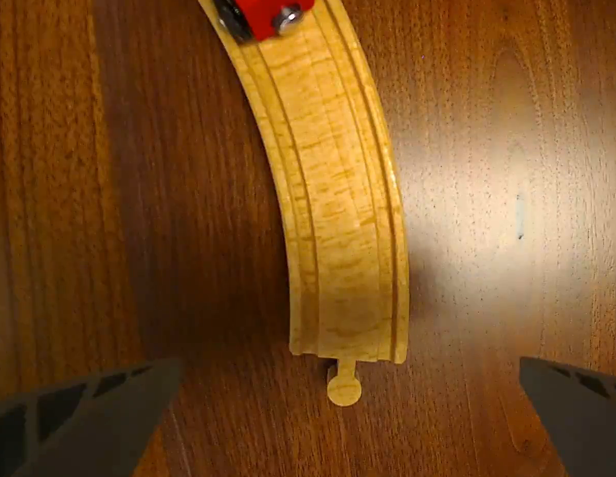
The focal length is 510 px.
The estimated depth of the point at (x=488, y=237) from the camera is 174 millimeters.
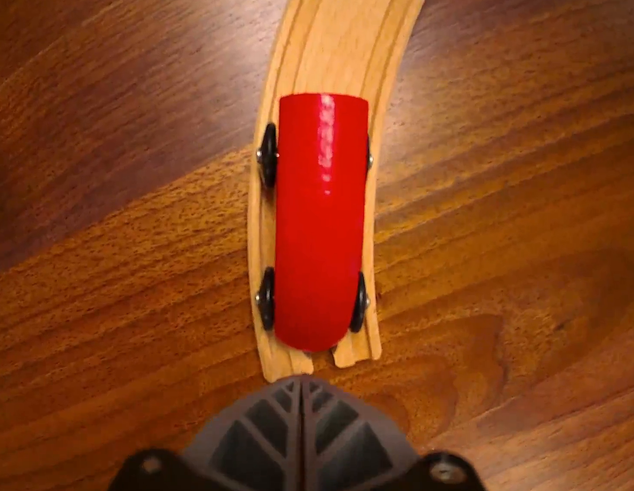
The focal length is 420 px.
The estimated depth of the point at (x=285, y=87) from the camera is 131 millimeters.
